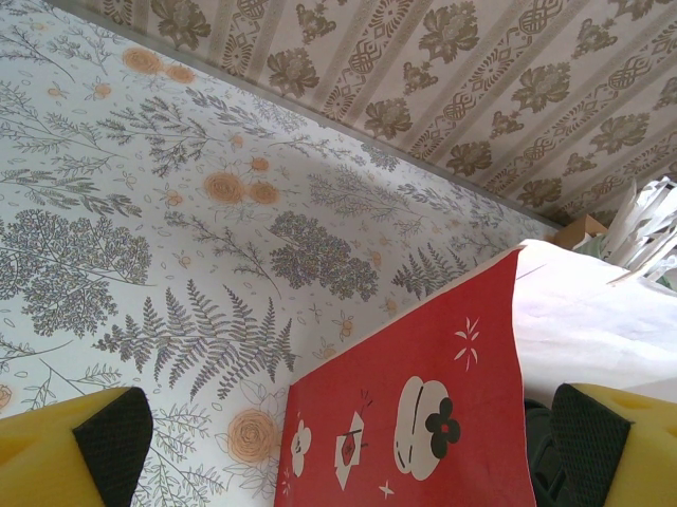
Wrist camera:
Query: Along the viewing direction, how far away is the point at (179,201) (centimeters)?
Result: 39.3 cm
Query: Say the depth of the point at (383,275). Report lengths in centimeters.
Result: 46.1 cm
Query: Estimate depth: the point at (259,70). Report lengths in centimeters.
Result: 52.7 cm
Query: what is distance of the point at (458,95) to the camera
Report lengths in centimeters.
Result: 52.9 cm
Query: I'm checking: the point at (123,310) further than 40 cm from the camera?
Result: nope
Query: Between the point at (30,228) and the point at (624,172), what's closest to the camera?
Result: the point at (30,228)
